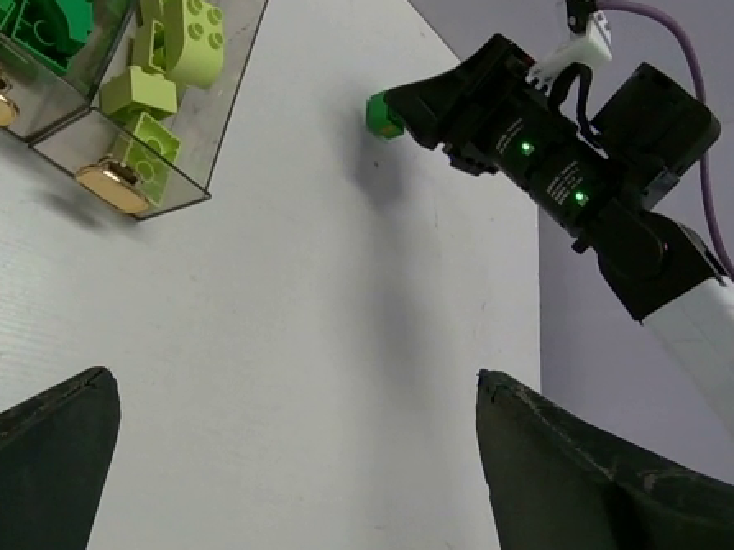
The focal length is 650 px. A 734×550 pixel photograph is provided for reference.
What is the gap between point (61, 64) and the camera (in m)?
0.34

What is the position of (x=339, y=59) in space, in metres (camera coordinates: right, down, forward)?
(-0.026, -0.194, 0.594)

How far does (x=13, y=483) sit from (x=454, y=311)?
0.62 meters

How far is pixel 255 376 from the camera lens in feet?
1.47

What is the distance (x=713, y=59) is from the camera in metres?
0.79

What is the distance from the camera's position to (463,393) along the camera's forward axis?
68.9cm

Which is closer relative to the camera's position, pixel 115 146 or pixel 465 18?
pixel 115 146

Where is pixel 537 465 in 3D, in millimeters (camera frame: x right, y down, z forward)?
(28, 31, 107)

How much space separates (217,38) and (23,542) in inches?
14.32

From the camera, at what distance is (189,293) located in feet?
1.35

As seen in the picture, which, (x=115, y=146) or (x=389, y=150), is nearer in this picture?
(x=115, y=146)

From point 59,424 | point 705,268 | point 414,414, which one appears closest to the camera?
point 59,424

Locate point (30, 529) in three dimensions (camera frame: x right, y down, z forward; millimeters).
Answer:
(-55, 42, 99)

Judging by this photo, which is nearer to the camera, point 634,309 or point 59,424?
point 59,424

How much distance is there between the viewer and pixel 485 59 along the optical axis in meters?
0.50

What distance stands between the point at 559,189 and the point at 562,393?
0.49 meters

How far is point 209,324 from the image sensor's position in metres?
0.42

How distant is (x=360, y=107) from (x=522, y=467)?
0.53 meters

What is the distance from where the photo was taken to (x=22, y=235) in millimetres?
327

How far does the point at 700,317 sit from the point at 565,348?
0.50 meters

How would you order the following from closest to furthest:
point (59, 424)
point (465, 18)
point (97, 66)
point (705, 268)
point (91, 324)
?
point (59, 424) < point (97, 66) < point (91, 324) < point (705, 268) < point (465, 18)

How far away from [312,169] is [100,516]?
12.34 inches

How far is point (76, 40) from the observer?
0.33 metres
